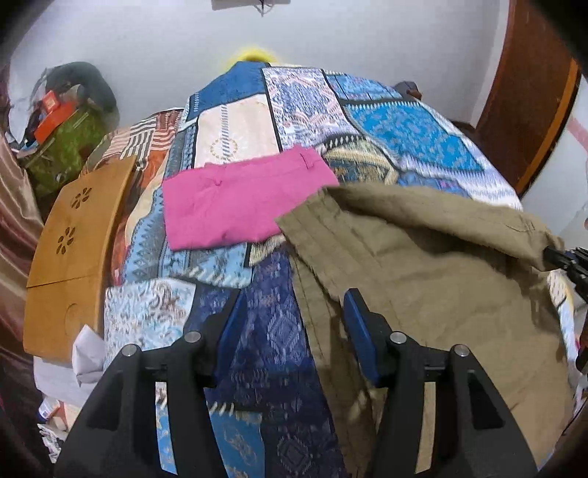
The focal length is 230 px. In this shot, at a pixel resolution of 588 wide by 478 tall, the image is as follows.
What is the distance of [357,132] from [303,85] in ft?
0.707

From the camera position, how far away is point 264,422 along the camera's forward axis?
0.136m

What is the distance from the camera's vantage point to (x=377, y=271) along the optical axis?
6.60 inches

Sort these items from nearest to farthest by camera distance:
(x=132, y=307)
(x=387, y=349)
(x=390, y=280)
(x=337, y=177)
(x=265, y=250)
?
(x=387, y=349), (x=390, y=280), (x=132, y=307), (x=265, y=250), (x=337, y=177)

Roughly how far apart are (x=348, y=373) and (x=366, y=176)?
0.875ft

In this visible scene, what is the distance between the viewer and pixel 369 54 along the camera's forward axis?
105.6 centimetres

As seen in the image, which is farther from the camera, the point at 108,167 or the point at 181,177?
the point at 108,167

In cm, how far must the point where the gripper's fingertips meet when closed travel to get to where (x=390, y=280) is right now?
8.2

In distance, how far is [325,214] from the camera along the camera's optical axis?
201 mm

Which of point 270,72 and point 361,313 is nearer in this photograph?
point 361,313

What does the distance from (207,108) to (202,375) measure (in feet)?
1.817

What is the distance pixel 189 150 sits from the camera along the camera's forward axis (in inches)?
15.76

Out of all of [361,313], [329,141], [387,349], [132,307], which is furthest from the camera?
[329,141]

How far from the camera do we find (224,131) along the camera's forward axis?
41.3 cm

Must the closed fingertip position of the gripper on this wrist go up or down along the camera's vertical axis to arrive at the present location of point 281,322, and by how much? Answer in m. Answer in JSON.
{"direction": "down", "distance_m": 0.037}

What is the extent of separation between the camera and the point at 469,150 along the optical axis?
1.236 feet

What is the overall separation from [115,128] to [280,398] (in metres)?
1.699

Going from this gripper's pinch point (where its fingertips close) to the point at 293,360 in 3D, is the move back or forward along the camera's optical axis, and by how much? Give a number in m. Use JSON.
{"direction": "forward", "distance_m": 0.027}

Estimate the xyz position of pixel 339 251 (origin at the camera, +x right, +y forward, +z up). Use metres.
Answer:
(0.036, 0.179, -0.012)

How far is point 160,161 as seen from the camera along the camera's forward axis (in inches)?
22.13

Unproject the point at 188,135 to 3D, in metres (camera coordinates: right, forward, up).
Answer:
(-0.235, 0.421, 0.223)

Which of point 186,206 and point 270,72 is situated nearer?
point 186,206

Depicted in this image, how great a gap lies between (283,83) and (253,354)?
554 mm

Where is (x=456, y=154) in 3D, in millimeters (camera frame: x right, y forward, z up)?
(344, 368, 177)

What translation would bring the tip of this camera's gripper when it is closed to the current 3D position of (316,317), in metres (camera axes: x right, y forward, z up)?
(0.015, 0.014, -0.019)

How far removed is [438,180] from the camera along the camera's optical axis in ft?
0.910

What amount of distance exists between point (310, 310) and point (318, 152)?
12.11 inches
